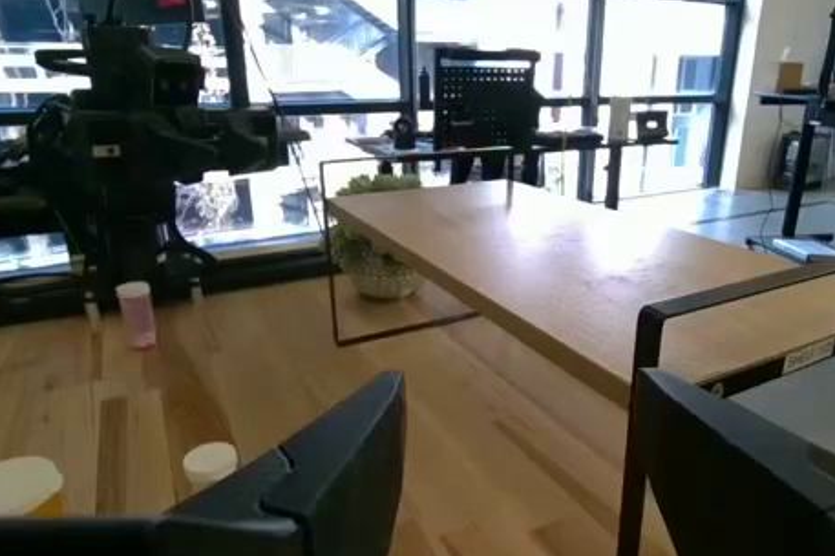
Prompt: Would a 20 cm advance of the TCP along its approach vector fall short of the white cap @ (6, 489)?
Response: No.

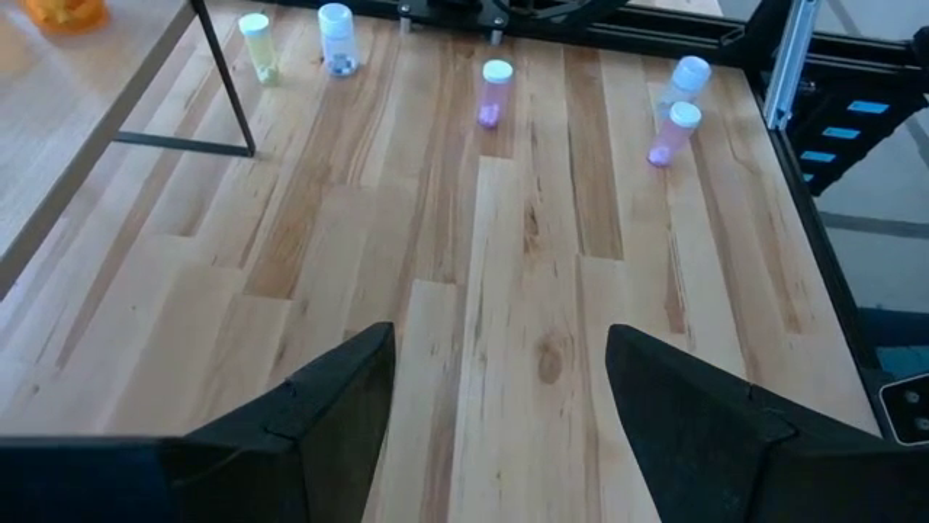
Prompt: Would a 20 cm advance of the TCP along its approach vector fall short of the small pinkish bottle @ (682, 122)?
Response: Yes.

